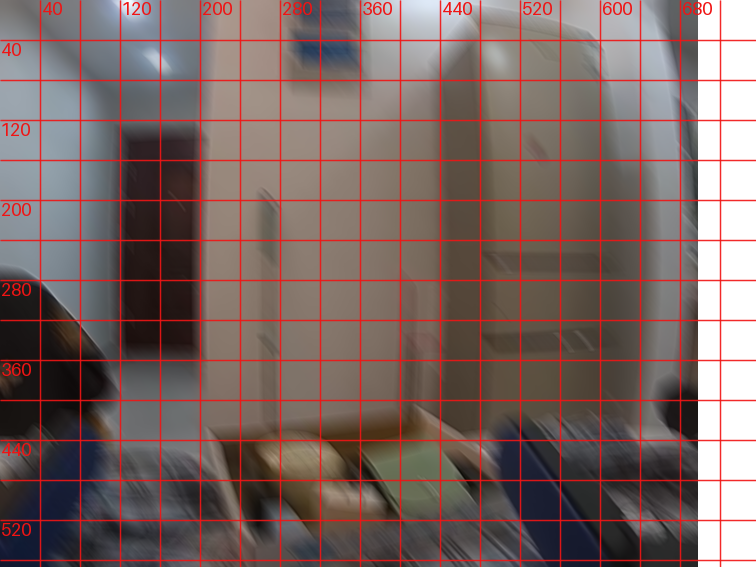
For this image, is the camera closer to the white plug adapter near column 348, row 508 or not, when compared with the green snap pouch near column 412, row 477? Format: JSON {"value": true}
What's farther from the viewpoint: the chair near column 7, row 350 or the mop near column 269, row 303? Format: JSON {"value": "mop"}
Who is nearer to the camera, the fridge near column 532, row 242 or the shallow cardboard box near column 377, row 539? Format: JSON {"value": "shallow cardboard box"}
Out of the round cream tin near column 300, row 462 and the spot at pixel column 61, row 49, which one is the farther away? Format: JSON {"value": "spot at pixel column 61, row 49"}
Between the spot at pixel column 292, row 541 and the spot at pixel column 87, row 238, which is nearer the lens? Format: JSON {"value": "spot at pixel column 292, row 541"}
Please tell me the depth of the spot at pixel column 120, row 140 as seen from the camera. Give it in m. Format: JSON {"value_m": 4.14}
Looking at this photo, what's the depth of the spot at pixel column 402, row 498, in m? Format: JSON {"value_m": 0.36}
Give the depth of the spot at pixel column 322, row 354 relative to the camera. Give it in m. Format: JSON {"value_m": 1.82}
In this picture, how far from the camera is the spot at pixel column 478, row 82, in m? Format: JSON {"value_m": 1.39}
